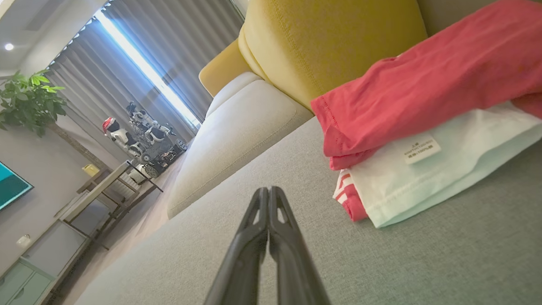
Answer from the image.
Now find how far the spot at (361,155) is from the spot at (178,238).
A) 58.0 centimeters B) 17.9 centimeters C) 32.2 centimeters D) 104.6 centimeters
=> C)
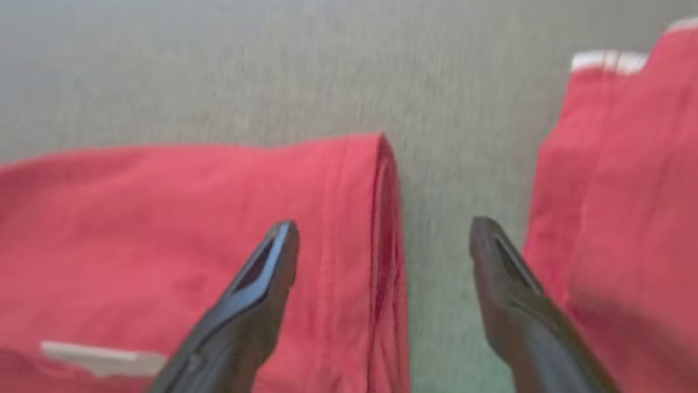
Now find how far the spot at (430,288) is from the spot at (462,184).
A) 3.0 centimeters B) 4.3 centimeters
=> B)
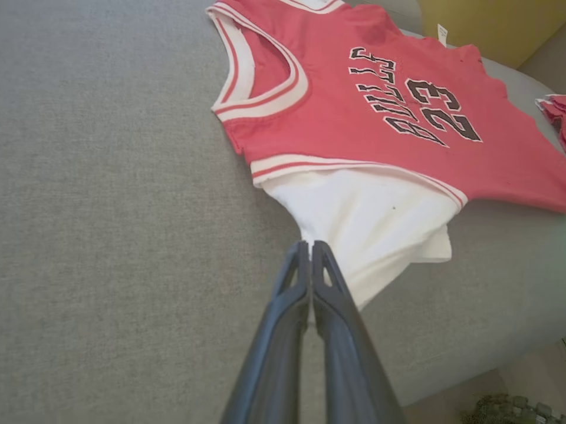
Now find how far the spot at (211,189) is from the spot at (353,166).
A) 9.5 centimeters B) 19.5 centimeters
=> A)
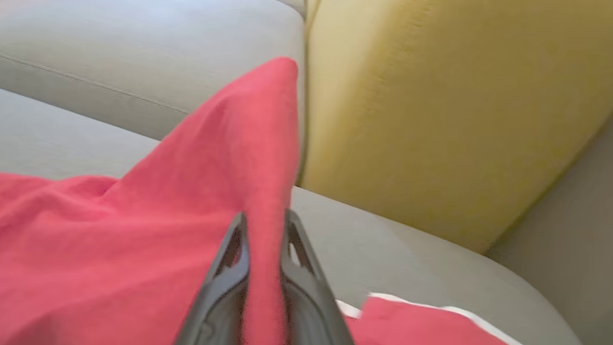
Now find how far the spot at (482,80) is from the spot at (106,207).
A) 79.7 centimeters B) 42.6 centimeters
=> B)
